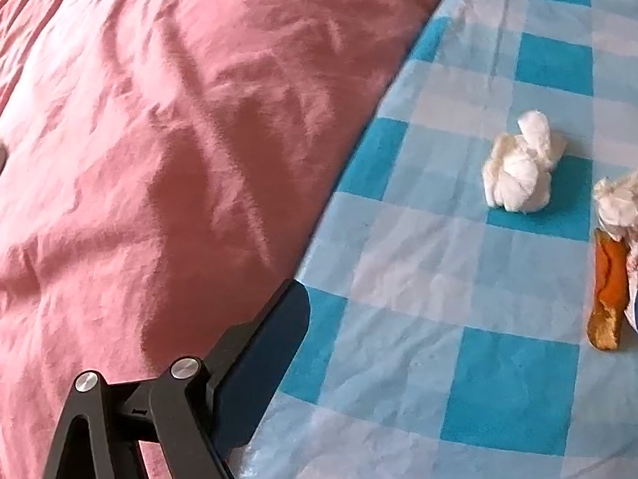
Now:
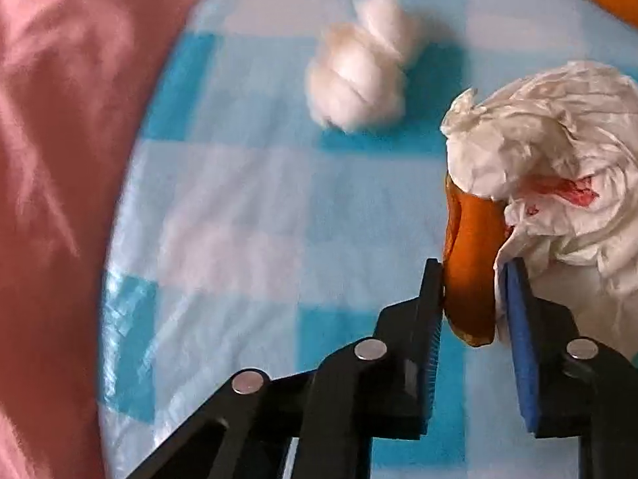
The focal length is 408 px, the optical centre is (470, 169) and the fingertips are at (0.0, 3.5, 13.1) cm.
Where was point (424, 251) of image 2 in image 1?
[558, 299]
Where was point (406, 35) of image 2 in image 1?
[552, 147]
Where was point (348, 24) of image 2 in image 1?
[511, 134]
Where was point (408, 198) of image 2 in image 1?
[549, 262]
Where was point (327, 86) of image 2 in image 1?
[499, 179]
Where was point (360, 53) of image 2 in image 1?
[523, 158]
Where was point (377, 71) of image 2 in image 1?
[535, 172]
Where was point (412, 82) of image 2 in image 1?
[554, 180]
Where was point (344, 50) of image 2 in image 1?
[511, 154]
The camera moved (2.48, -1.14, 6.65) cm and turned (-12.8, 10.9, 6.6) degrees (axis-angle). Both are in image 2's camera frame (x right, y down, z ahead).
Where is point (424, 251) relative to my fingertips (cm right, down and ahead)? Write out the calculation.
In image 1: (558, 299)
Lens distortion: too large to triangulate
Depth by eye ≈ 13.4 cm
Right of the camera = (x − centre x) × depth ÷ focal length = (424 − 470) × 13.4 ÷ 408 = -1.5 cm
Down from the camera = (y − centre y) × depth ÷ focal length = (251 − 169) × 13.4 ÷ 408 = 2.7 cm
From the fingertips = (right, down, depth) − fingertips = (-1.5, 2.7, 13.4) − (0.0, 3.5, 13.1) = (-1.5, -0.8, 0.3) cm
Between the fingers? maybe
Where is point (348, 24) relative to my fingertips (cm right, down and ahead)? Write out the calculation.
In image 1: (511, 134)
Lens distortion: too large to triangulate
Depth by eye ≈ 15.2 cm
Right of the camera ≈ -4.9 cm
Down from the camera ≈ -5.9 cm
From the fingertips = (right, down, depth) − fingertips = (-4.9, -5.9, 15.2) − (0.0, 3.5, 13.1) = (-4.9, -9.4, 2.1) cm
Between the fingers? no
